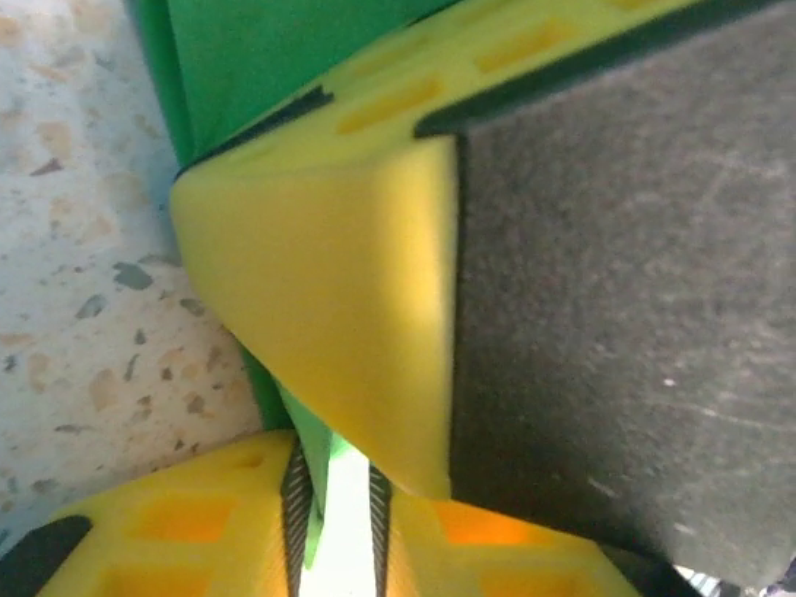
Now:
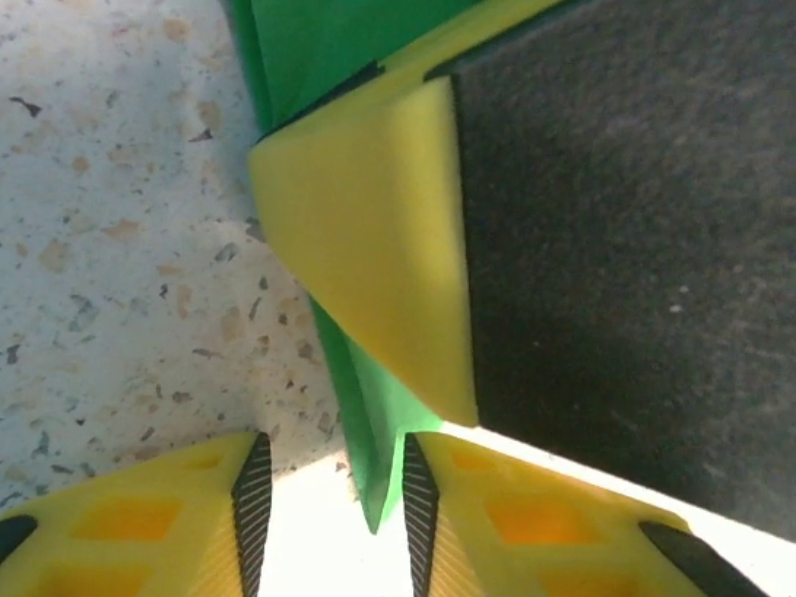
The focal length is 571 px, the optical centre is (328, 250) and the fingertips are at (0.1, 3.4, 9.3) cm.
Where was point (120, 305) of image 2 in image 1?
out of view
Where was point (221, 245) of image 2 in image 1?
[83, 300]
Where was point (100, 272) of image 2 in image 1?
out of view
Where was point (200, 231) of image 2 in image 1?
[54, 285]
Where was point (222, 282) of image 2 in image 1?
[88, 343]
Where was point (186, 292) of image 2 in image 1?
[41, 362]
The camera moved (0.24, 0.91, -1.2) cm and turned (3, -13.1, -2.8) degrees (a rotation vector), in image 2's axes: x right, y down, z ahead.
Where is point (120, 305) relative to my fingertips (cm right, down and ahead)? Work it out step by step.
Match in image 1: out of view, so can't triangulate
Depth ≈ 7.9 cm
Right of the camera = (x - centre x) * depth / focal length = (120 - 328) * 7.9 / 571 = -2.9 cm
Down from the camera = (y - centre y) * depth / focal length = (305 - 250) * 7.9 / 571 = 0.8 cm
Offset = (right, down, depth) - fingertips = (-2.9, 0.8, 7.9) - (0.1, 3.4, 9.3) = (-3.0, -2.6, -1.4) cm
Is that point where the fingertips would close? no
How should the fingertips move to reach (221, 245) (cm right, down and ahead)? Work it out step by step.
Match in image 1: (83, 300)
Lens distortion: small
Corrected for the turn = (83, 300) rotated by (-3, 13.1, 2.8) degrees = (223, 318)
Parallax in y = 318 - 245 = 73 px
Pixels from centre = 318 - 250 = 68 px
Depth = (focal length * move down - pixels from centre * move ahead) / parallax = (571 * 0.91 - 68 * (-1.2)) / 73 = (519.61 - (-81.6)) / 73 = 601.21 / 73 = 8.2 cm
Right of the camera = (x - centre x) * depth / focal length = (221 - 328) * 8.2 / 571 = -1.5 cm
Down from the camera = (y - centre y) * depth / focal length = (245 - 250) * 8.2 / 571 = -0.1 cm
Offset = (right, down, depth) - fingertips = (-1.5, -0.1, 8.2) - (0.1, 3.4, 9.3) = (-1.6, -3.5, -1.1) cm
Is that point where the fingertips would close? no
